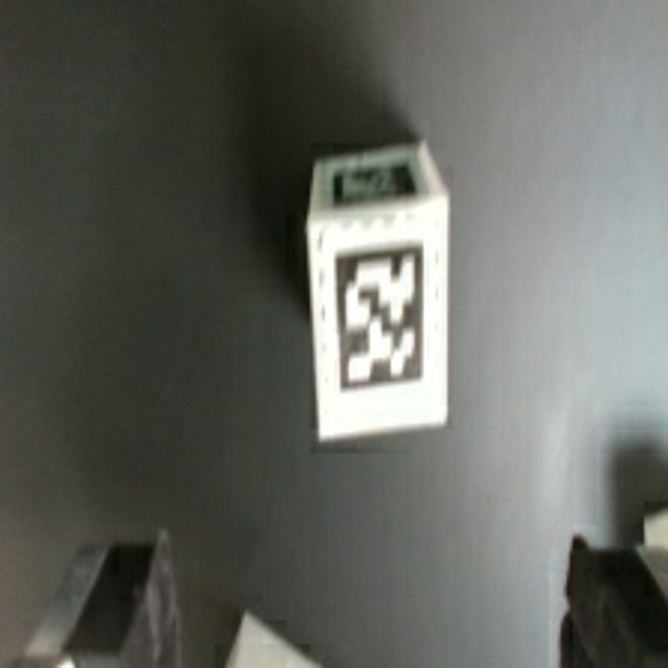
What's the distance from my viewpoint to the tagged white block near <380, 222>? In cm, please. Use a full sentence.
Relative to the camera, the tagged white block near <380, 222> sits at a depth of 10.1 cm.
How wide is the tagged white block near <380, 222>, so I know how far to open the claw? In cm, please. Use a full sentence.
The tagged white block near <380, 222> has a width of 3.0 cm.
